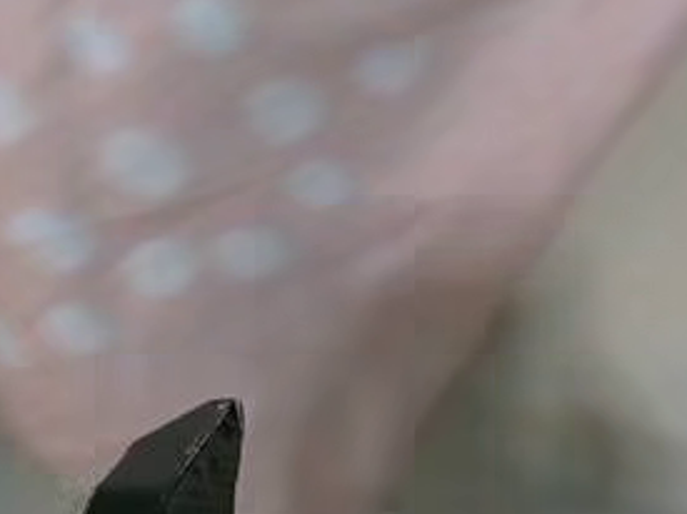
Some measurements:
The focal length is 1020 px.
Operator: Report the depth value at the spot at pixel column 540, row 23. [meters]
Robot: 0.245 metres
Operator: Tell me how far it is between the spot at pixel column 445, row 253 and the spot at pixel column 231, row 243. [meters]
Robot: 0.058 metres
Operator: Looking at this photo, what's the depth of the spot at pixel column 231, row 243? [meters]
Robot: 0.238 metres
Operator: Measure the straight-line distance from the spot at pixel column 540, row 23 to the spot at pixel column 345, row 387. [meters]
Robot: 0.105 metres
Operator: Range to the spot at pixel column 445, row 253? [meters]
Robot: 0.263 metres
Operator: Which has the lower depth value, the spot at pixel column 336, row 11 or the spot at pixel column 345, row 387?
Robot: the spot at pixel column 336, row 11
